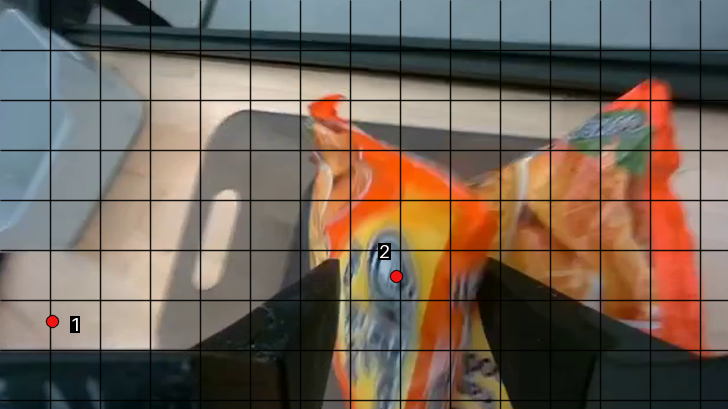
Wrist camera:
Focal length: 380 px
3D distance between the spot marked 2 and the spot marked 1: 0.428 m
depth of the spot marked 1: 0.373 m
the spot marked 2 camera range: 0.100 m
